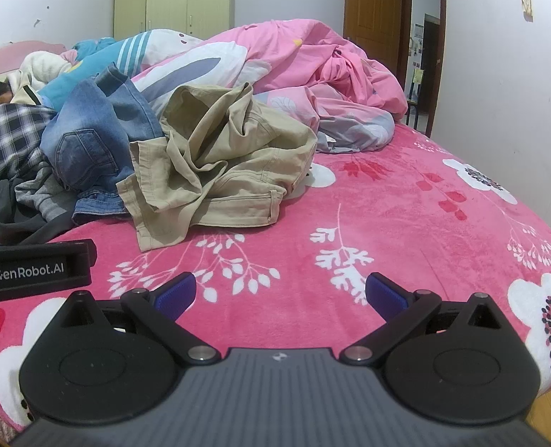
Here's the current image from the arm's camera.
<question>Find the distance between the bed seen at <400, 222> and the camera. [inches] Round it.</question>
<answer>16in</answer>
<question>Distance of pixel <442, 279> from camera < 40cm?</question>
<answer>yep</answer>
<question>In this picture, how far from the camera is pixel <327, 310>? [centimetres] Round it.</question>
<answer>27cm</answer>
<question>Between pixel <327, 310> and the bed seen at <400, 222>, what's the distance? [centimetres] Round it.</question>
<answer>23cm</answer>
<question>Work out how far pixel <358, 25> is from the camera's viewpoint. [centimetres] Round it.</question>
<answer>187cm</answer>
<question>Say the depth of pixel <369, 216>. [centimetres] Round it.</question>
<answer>42cm</answer>
